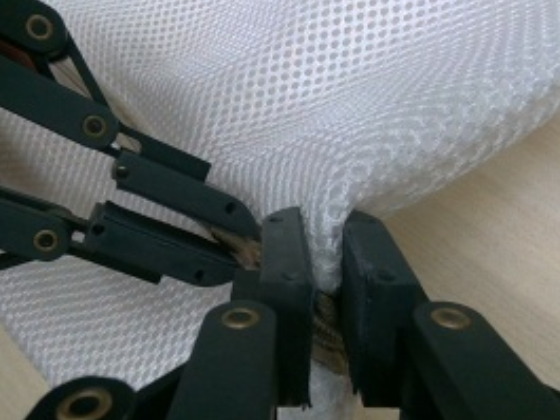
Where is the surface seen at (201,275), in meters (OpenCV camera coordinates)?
(-0.020, 0.017, 0.119)

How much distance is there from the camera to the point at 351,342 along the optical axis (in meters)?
0.083

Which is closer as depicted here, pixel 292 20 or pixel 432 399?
pixel 432 399

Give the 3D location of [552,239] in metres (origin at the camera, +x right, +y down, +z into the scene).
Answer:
(0.091, 0.010, 0.152)

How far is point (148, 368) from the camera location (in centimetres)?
13.7

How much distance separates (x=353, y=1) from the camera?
172mm

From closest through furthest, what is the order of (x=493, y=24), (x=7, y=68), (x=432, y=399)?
(x=432, y=399), (x=7, y=68), (x=493, y=24)

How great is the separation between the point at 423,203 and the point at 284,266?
3.93 inches

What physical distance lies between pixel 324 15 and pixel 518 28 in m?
0.067

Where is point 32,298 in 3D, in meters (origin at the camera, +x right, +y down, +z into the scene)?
(-0.088, 0.032, 0.161)

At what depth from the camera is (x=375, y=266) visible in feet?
0.260

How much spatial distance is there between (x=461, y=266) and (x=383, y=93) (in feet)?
0.209

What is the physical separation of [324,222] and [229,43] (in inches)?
4.46

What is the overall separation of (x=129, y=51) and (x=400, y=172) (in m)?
0.138

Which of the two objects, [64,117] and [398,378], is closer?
[398,378]

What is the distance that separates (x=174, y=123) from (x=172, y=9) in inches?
2.29

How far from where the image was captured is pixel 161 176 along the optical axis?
0.372 feet

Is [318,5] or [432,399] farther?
[318,5]

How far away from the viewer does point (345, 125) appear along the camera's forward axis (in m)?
0.131

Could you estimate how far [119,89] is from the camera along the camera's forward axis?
190 millimetres

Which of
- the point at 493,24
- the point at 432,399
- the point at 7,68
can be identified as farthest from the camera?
the point at 493,24

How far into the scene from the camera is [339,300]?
95 mm

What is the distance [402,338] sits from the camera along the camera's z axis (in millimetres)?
74
